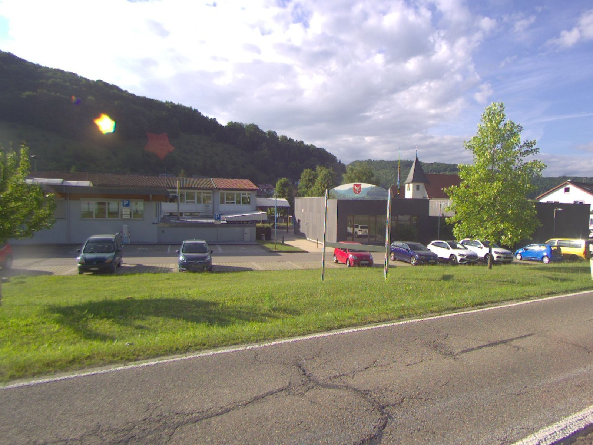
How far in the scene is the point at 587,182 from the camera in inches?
2833

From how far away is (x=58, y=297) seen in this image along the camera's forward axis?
1149 centimetres

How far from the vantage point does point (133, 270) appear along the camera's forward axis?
18.6m

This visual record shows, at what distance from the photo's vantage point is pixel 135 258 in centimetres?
2422

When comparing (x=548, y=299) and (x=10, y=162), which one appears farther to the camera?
(x=10, y=162)

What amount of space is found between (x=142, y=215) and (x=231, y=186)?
2002 cm

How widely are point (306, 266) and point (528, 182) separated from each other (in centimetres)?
1261

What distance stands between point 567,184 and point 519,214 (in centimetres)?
6664

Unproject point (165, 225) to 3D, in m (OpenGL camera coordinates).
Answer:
(-12.05, -0.25, -34.45)

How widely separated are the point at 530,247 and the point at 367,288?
26168mm

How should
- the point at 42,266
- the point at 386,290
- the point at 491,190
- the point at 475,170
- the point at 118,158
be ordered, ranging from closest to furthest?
the point at 386,290 → the point at 491,190 → the point at 475,170 → the point at 42,266 → the point at 118,158

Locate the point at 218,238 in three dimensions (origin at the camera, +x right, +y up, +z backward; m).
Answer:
(-7.50, -1.51, -35.45)

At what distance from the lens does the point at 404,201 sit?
3872 cm

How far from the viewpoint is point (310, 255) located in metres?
27.6

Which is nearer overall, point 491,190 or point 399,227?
point 491,190

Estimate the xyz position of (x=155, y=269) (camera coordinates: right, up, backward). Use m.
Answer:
(-7.13, -2.31, -18.95)

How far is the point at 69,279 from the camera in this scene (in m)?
16.4

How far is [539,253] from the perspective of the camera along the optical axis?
2886 centimetres

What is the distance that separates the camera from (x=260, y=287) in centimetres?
1027

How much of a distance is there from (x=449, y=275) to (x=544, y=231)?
42.0 m

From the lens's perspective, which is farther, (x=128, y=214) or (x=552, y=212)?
(x=552, y=212)

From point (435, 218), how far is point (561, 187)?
49.3 meters

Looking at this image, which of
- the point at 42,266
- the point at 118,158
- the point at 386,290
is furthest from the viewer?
the point at 118,158
